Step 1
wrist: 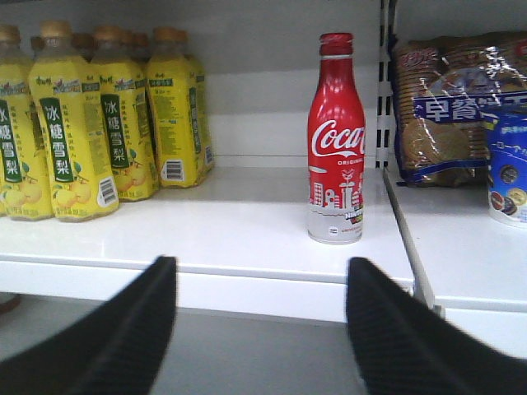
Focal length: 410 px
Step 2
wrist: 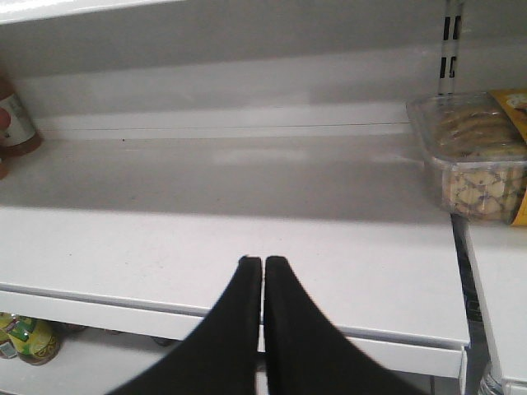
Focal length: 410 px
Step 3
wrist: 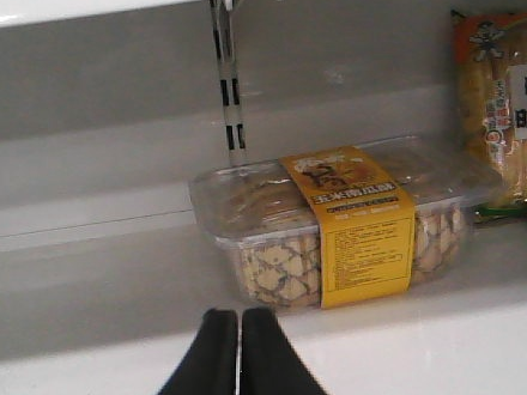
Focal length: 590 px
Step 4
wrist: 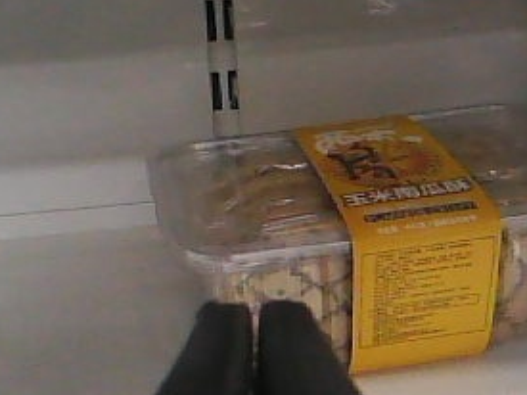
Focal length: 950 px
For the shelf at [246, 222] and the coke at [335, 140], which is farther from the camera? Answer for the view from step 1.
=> The shelf.
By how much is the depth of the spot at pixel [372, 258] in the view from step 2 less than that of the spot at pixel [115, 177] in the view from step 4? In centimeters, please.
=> 25.9 centimeters.
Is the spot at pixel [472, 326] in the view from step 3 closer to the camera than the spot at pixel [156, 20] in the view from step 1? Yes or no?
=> Yes.
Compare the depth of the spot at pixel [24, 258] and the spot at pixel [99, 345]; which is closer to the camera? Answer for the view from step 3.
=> The spot at pixel [99, 345].
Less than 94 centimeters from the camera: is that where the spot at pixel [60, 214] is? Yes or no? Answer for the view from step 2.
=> Yes.
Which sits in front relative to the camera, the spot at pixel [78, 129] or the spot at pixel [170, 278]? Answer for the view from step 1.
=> The spot at pixel [170, 278].
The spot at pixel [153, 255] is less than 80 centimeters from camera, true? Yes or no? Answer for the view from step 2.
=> Yes.
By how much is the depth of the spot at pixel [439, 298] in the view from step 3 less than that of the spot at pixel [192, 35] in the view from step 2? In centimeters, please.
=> 13.5 centimeters.
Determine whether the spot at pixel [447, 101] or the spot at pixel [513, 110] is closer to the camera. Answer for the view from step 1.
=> The spot at pixel [513, 110].
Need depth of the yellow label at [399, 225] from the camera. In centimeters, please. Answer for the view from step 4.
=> 45.1 centimeters.
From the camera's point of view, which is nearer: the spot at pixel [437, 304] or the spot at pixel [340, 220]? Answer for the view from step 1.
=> The spot at pixel [437, 304].
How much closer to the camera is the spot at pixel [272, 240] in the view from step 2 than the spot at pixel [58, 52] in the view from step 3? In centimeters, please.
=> 12.6 centimeters.
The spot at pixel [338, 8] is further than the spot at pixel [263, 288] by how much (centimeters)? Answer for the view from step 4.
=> 15.4 centimeters.
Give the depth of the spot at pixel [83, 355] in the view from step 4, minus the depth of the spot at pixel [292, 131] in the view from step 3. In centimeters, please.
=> -10.3 centimeters.
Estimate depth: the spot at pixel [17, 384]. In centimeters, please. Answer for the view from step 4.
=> 51.7 centimeters.
